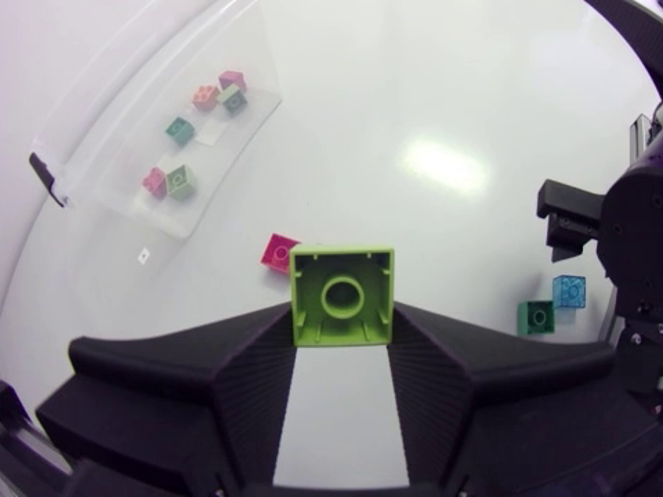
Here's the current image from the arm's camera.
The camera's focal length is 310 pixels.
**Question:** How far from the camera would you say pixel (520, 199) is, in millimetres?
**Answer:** 287 mm

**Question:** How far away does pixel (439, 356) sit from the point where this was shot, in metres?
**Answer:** 0.056 m

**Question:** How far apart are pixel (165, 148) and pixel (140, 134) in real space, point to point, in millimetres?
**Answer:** 37 mm

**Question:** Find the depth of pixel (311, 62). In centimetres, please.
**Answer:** 39.4 cm

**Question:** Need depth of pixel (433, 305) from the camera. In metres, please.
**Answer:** 0.276 m

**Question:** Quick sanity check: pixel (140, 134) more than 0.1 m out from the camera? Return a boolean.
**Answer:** true

